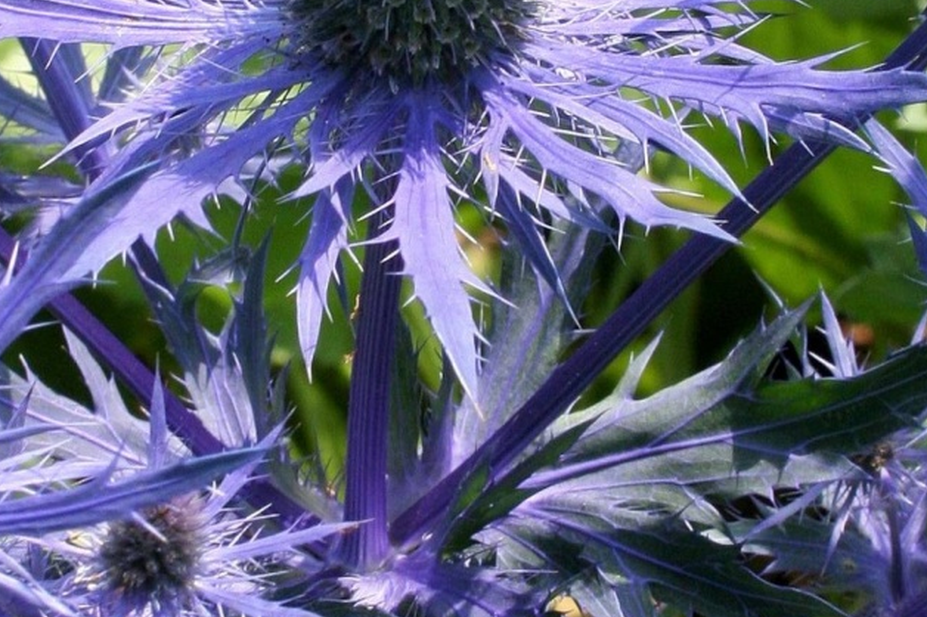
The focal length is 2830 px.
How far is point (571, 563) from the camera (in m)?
0.237
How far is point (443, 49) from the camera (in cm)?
23.6
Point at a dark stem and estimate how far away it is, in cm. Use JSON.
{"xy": [371, 396], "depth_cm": 24.4}
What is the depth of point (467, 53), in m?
0.235
